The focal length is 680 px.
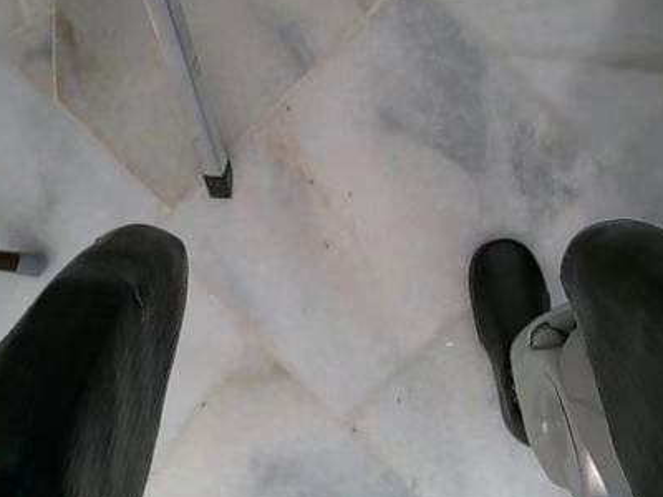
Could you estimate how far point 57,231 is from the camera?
68.9 centimetres

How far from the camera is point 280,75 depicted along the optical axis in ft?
2.150

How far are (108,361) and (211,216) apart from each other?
0.611 metres

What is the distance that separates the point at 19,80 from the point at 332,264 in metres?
0.376

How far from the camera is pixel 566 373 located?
363 millimetres

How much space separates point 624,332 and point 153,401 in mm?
60

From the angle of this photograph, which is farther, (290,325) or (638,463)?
(290,325)

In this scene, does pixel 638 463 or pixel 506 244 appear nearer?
pixel 638 463

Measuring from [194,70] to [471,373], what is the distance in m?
0.377

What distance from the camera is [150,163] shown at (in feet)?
2.210

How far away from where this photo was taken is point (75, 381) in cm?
6.5

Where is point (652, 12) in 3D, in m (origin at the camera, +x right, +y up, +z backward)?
(0.302, 0.223, -0.618)

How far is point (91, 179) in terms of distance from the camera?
681 mm

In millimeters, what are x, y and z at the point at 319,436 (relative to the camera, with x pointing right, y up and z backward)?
(-12, -182, -670)

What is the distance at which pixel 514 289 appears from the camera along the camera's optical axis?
612mm

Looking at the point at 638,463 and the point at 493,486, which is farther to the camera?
the point at 493,486

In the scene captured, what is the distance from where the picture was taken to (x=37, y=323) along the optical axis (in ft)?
0.237

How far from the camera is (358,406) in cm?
66.5

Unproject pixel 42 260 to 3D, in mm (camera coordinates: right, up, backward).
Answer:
(-297, -12, -691)

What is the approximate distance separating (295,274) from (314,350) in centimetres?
7.6

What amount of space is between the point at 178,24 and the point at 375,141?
236 mm
